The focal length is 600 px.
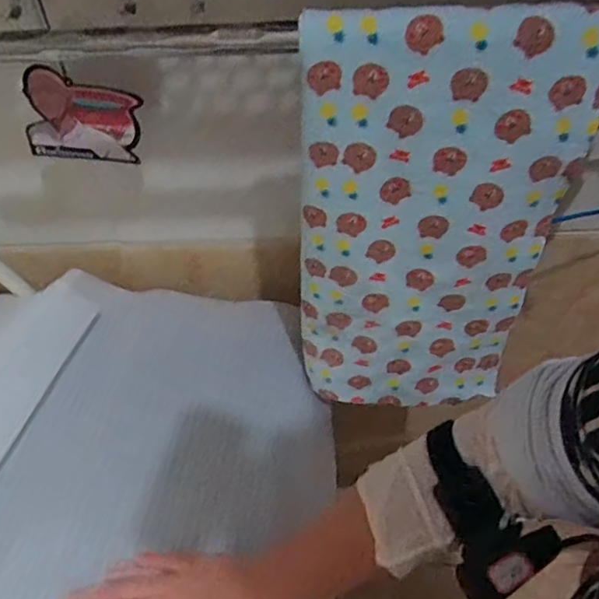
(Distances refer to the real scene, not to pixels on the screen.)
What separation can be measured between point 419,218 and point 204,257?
31.3cm

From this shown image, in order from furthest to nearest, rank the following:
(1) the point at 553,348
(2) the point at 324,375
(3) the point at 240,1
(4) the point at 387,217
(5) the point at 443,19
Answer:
(1) the point at 553,348, (2) the point at 324,375, (3) the point at 240,1, (4) the point at 387,217, (5) the point at 443,19

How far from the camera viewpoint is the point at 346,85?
0.382 meters

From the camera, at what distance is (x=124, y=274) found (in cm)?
70.4

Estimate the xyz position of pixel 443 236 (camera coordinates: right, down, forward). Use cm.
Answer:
(10.8, -4.7, 45.4)

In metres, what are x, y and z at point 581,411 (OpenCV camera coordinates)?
(0.145, 0.058, 0.304)

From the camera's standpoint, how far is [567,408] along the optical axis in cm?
32.0

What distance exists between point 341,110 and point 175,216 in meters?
0.306

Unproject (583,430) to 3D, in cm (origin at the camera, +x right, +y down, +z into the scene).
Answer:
(14.4, 6.6, 30.0)

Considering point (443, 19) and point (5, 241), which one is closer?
point (443, 19)

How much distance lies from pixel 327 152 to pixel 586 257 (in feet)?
1.292

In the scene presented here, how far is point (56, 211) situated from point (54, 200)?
15 mm

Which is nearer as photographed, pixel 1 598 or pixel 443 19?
pixel 443 19

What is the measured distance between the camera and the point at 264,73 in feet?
1.721

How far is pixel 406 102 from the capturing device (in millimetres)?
387

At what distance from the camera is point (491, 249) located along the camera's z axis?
0.460 meters

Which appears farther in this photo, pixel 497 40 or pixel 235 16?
pixel 235 16

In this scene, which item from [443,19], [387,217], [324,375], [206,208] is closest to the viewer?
[443,19]

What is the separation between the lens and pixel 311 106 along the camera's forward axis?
39.2 cm

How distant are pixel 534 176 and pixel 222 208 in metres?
0.335

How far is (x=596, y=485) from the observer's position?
30.4 centimetres

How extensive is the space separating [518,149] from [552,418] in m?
0.179

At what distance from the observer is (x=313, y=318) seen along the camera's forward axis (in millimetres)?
532
